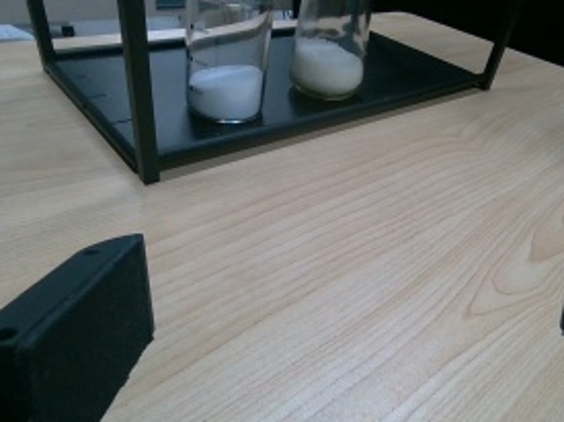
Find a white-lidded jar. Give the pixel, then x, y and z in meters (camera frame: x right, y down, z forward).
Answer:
(333, 39), at (0.045, -0.150, 0.393)

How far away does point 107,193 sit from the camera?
0.293 m

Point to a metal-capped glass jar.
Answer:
[226,48]

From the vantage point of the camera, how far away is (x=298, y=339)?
21.2 cm

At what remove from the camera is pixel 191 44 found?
0.346m

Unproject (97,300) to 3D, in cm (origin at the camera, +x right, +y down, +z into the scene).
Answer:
(-3.0, 1.5, 7.4)

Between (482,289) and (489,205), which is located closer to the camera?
(482,289)

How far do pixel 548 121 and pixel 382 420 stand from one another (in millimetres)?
428

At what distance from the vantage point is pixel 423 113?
0.453 meters

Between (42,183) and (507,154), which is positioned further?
(507,154)

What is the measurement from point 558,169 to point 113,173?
0.371 m

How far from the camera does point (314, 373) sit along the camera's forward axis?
196mm

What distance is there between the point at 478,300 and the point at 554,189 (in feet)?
0.571

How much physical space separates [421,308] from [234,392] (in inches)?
4.31

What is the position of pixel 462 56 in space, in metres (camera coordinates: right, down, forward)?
(0.266, -0.228, 0.645)

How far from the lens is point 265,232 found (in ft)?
0.903

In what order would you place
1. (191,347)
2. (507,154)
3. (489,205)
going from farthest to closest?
(507,154)
(489,205)
(191,347)

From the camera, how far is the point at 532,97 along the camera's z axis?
535 millimetres

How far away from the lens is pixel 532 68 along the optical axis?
2.127 feet
